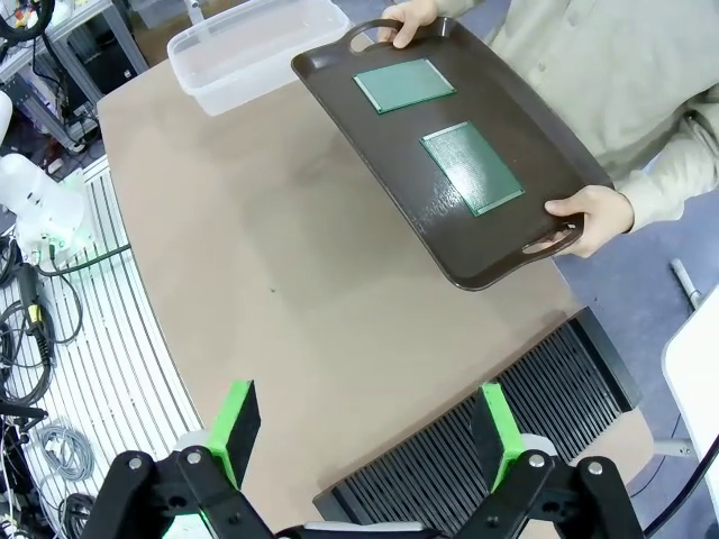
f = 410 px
**Under 20 cm from the camera, the rack located at (438,458)? (Y/N)**
N.

**Under 89 cm from the camera, the spot at (409,355)? (Y/N)**
Y.

**Under 100 cm from the camera, the spot at (253,366)? (Y/N)**
Y.

**Under 37 cm from the camera, the spot at (571,167)? (Y/N)**
N.

**Under 30 cm from the camera, the spot at (35,459)? (Y/N)**
N.

**Under 100 cm from the camera, the spot at (365,328)? (Y/N)**
Y.

**What's the camera's distance to the spot at (562,307)?**
58.2 cm.

**Distance of the spot at (408,421) from the lens?**
53.7 cm.

